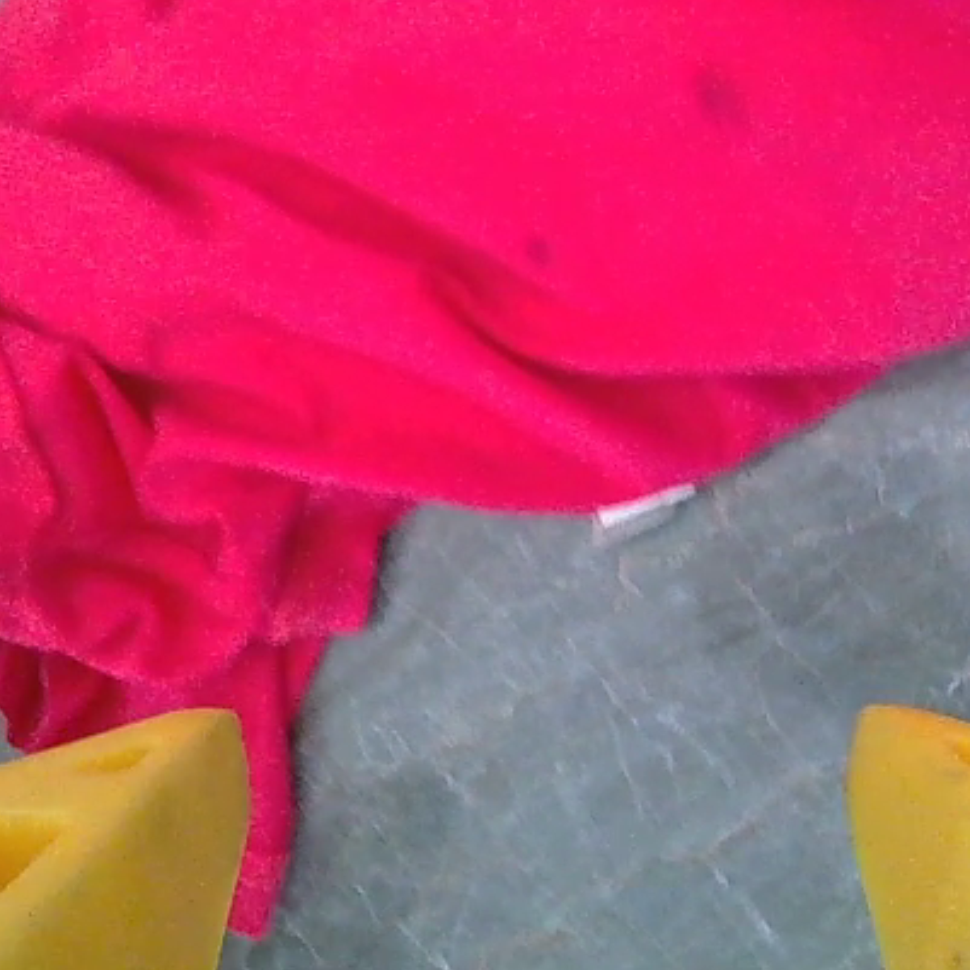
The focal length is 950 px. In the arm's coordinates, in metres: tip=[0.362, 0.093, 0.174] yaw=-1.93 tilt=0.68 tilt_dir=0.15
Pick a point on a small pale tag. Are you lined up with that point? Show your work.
Small pale tag: at (647, 514)
Where the gripper would land if it went straight down: (769, 608)
Gap right in the picture: about -0.030 m
Gap up in the picture: about 0.024 m
Picture right, in the arm's axes = (cos(yaw), sin(yaw)) = (cos(-1.93), sin(-1.93)) = (-0.352, -0.936)
Picture up, in the arm's axes = (-sin(yaw), cos(yaw)) = (0.936, -0.352)
Move = gap right * picture right + gap up * picture up = -0.030 * (-0.352, -0.936) + 0.024 * (0.936, -0.352) = (0.033, 0.020) m
Target = tip + move = (0.362, 0.093) + (0.033, 0.020) = (0.395, 0.113) m
Length of the move = sqrt(0.033^2 + 0.020^2) = 0.039 m
Lined up (within 0.02 m)? 0.039 >= 0.02, so no
